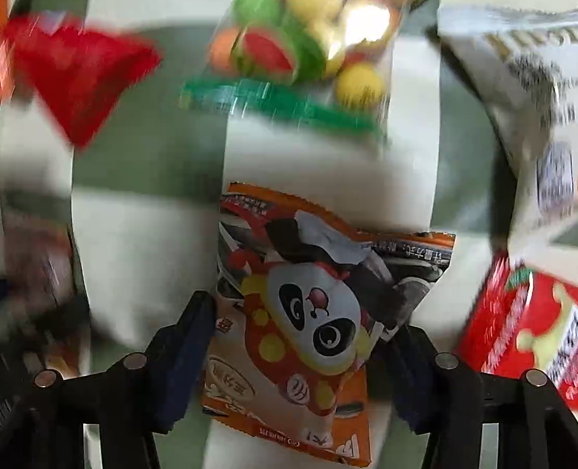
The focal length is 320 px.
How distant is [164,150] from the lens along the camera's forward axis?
0.315 feet

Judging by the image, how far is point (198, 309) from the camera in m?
0.093

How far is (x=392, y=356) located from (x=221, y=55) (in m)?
0.099

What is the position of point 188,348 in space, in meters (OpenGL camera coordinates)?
(-0.027, -0.031, -0.081)

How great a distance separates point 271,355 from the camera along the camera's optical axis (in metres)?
0.094

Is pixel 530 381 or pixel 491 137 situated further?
pixel 491 137

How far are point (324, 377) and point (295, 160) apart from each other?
2.55 inches

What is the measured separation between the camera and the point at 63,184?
0.105 metres

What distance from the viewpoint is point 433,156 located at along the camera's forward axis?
8.5 centimetres

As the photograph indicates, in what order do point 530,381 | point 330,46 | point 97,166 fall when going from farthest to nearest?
point 97,166
point 330,46
point 530,381

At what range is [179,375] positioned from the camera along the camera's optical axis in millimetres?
72

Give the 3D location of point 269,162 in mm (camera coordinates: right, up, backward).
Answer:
(-6, 21, -92)

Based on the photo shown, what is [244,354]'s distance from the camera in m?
0.098

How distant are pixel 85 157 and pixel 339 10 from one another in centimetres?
10.1

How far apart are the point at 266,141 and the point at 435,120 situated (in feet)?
0.165

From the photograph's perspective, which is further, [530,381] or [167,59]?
[167,59]

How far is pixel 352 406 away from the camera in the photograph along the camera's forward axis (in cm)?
9.4

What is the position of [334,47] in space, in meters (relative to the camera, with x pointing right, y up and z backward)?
(0.013, 0.051, -0.078)

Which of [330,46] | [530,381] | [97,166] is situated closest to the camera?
[530,381]

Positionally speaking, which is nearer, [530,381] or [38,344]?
[530,381]

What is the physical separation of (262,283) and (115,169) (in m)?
0.064

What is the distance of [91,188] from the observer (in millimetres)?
102

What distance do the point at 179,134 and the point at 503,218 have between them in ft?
0.348
